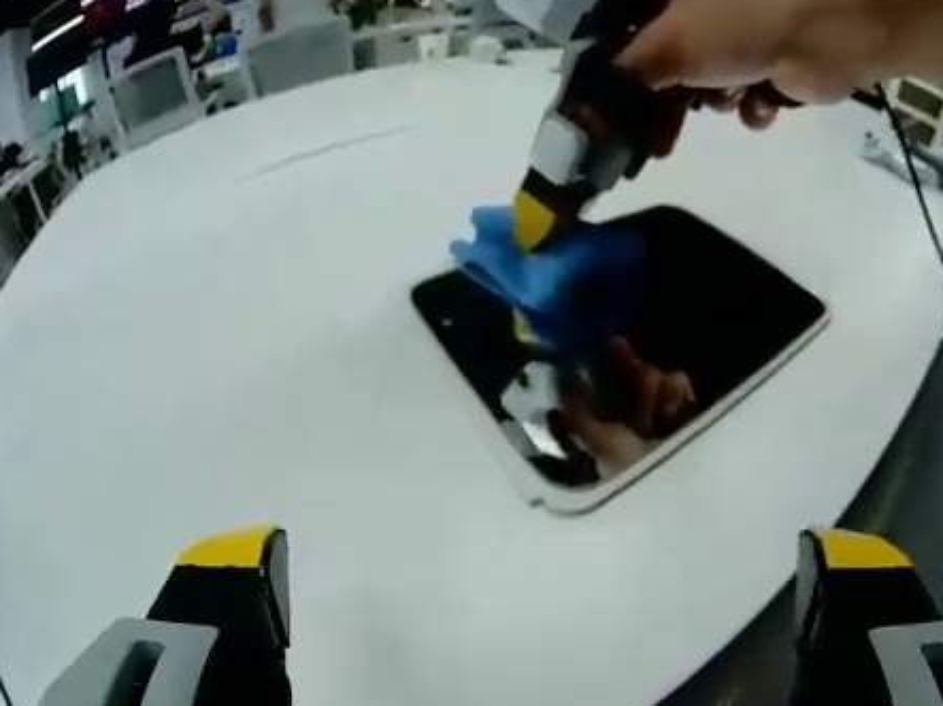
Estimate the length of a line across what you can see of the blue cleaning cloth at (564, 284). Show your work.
Actual size ≈ 10.9 cm
Edges: (461, 266), (636, 298)
Size in pixels = √((636 − 461)² + (298 − 266)²) = 178 px
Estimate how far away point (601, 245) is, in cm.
24.3
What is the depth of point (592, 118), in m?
0.18
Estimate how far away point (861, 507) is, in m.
0.16
